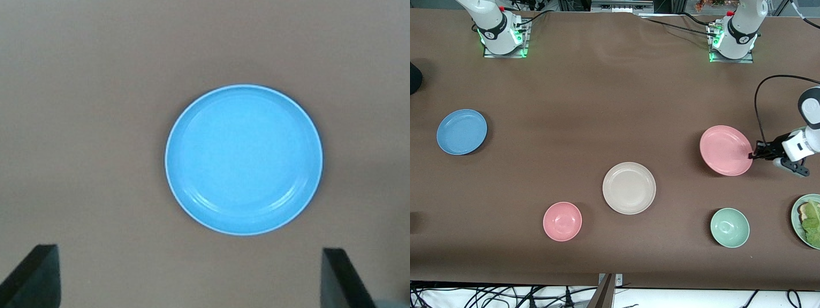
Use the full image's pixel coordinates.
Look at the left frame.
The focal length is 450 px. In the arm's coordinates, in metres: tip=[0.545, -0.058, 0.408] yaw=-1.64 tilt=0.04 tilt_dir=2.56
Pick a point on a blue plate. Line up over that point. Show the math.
Blue plate: at (244, 161)
Spot straight below the gripper: (218, 95)
Error right in the picture ≈ 0.032 m
Error up in the picture ≈ -0.086 m
Picture right, in the arm's axes = (cos(yaw), sin(yaw)) = (cos(-1.64), sin(-1.64)) = (-0.069, -0.998)
Picture up, in the arm's axes = (-sin(yaw), cos(yaw)) = (0.998, -0.069)
Move = error right * picture right + error up * picture up = 0.032 * (-0.069, -0.998) + (-0.086) * (0.998, -0.069) = (-0.088, -0.026) m
New position = tip + move = (0.545, -0.058) + (-0.088, -0.026) = (0.457, -0.084) m
Length of the move = sqrt((-0.088)^2 + (-0.026)^2) = 0.092 m
Lined up already (within 0.02 m)? 0.092 >= 0.02, so no
